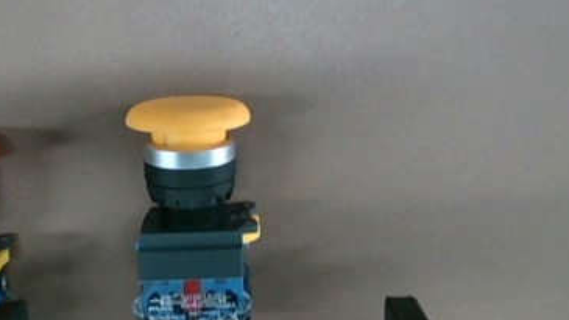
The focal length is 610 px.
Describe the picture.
A yellow-orange mushroom-head push button with a silver ring, black body and blue lower block lies on a plain grey-brown surface, with part of another object at the left edge.
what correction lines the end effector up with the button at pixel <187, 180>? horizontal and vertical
8 millimetres to the left, then 28 millimetres up
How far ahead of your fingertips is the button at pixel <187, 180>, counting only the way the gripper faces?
31 millimetres
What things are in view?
A push-button switch, part of a similar-looking object at the left edge, a dark tip at the bottom edge, and a plain grey-brown surface.
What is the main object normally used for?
Controlling a machine by pressing it
